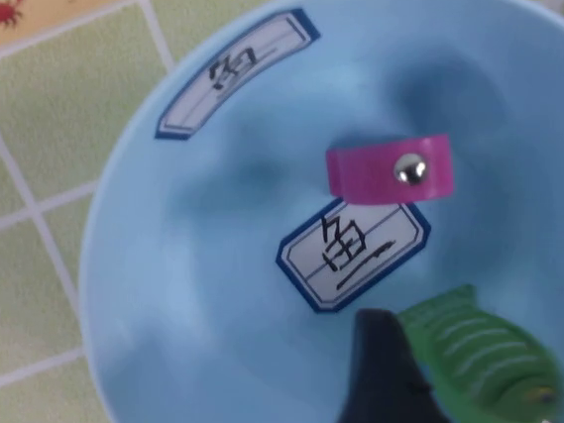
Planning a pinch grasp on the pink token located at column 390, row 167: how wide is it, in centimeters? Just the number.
1.2

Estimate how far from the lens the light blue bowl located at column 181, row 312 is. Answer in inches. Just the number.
6.1

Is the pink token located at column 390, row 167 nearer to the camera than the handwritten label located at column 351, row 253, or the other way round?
pink token

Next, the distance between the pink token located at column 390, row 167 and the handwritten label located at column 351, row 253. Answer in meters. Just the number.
0.046

